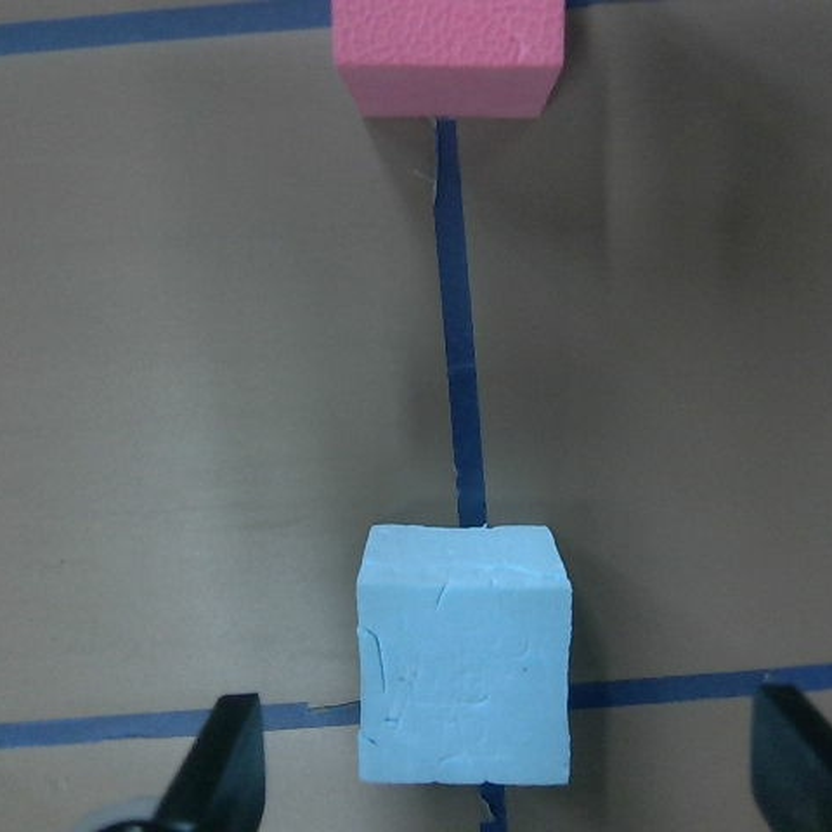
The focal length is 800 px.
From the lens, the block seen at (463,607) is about 0.22 metres away.
